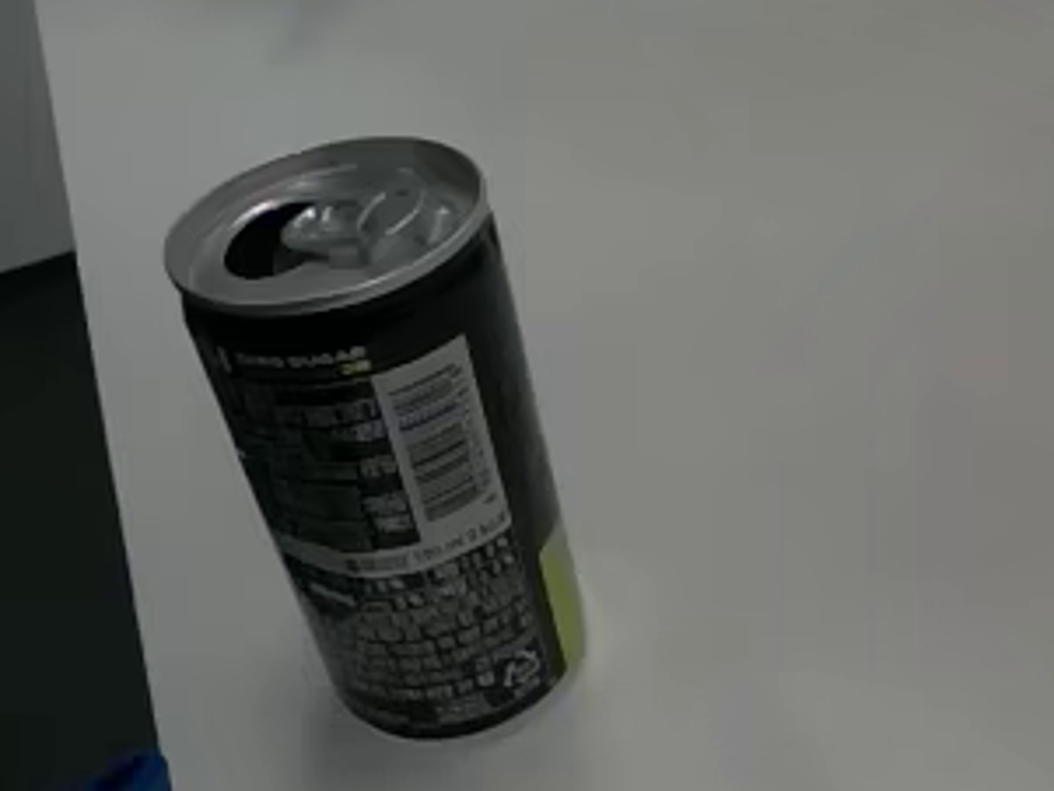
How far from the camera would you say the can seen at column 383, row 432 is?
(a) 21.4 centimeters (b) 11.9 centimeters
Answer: a
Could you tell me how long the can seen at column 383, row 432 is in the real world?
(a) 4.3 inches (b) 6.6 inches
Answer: a
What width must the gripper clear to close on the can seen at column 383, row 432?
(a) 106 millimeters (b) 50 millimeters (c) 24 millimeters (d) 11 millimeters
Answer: b
